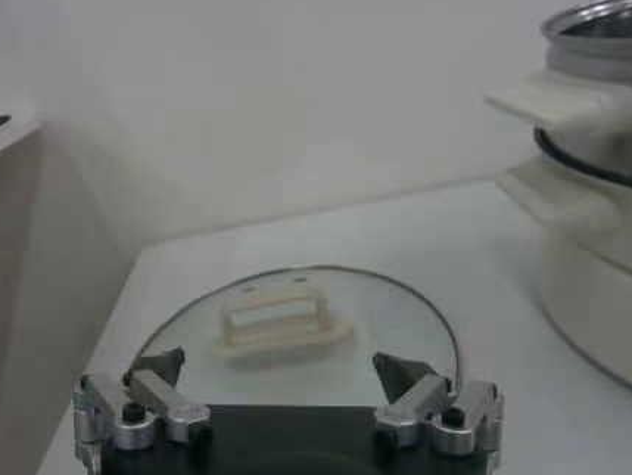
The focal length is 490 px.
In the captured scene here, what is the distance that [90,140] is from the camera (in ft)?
1.91

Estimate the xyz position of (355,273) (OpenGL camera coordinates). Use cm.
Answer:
(3.9, -3.7, -50.3)

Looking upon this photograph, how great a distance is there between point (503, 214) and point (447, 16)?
0.760ft

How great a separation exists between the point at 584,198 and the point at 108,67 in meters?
0.50

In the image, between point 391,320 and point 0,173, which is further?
point 0,173

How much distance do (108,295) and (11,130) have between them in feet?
0.90

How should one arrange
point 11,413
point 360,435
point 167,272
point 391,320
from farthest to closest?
point 11,413 → point 167,272 → point 391,320 → point 360,435

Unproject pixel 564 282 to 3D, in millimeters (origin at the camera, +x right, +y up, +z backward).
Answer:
(175, -32, -363)

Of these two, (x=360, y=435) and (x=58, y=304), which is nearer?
(x=360, y=435)

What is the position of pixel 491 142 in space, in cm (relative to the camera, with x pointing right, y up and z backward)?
(21.9, 12.0, -64.1)

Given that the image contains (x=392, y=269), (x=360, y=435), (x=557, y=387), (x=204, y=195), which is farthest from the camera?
(x=204, y=195)

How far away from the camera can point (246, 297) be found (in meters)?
0.39

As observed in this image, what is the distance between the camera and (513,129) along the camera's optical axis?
2.086 feet

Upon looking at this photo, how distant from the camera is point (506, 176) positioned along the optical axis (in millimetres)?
352

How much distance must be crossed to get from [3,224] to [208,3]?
39.7cm

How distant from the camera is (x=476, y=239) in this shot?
0.53m

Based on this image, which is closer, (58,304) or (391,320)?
(391,320)

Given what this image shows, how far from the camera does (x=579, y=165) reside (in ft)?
1.00

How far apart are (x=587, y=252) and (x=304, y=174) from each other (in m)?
0.37

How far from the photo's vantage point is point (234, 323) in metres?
0.38

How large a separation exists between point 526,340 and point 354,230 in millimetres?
245

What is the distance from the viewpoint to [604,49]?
26.6cm

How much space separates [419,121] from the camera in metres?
0.62
